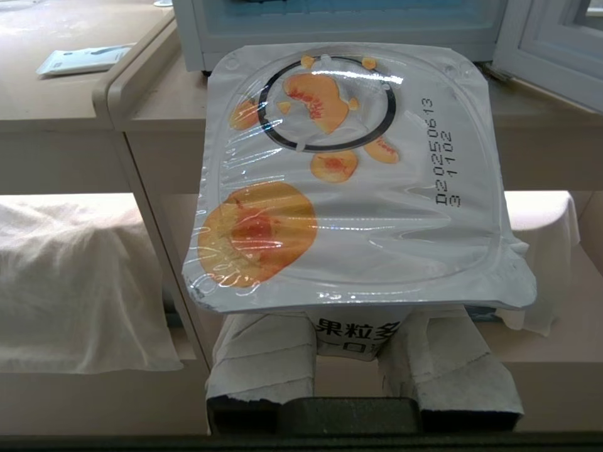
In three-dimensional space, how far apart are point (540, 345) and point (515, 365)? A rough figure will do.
~7 centimeters
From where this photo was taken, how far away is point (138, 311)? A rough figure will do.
~75 centimeters
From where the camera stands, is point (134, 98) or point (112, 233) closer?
Point (134, 98)
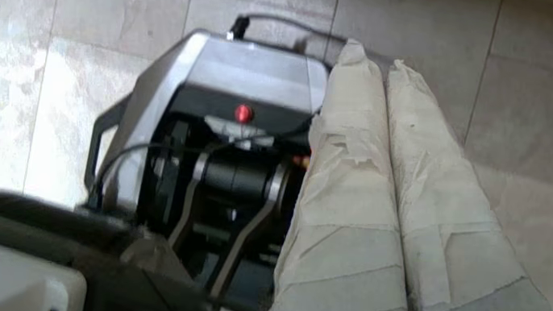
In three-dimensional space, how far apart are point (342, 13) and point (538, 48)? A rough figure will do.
~41 centimeters
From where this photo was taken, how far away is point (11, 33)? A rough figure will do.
~133 centimeters
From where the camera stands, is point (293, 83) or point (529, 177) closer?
Point (293, 83)
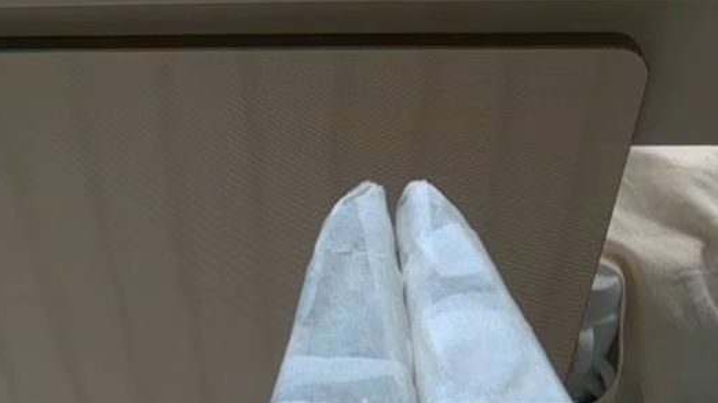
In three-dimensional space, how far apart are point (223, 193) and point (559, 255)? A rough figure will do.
~20 centimeters
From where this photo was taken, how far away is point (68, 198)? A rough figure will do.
~50 centimeters
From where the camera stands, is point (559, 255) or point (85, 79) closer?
Point (85, 79)
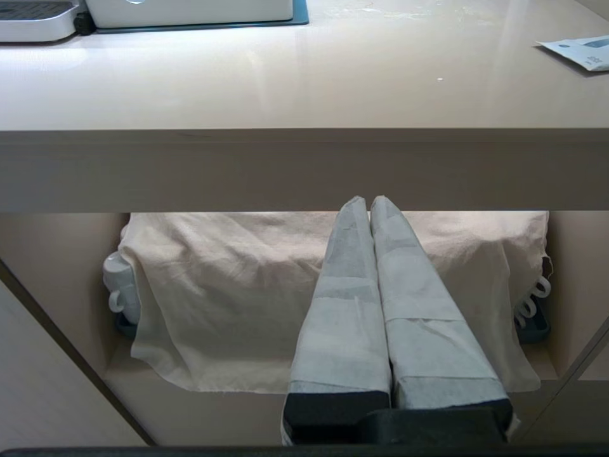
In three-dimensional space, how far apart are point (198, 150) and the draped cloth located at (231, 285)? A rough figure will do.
~37 centimeters
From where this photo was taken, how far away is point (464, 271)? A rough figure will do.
~65 centimeters
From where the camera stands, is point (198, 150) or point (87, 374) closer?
Point (198, 150)
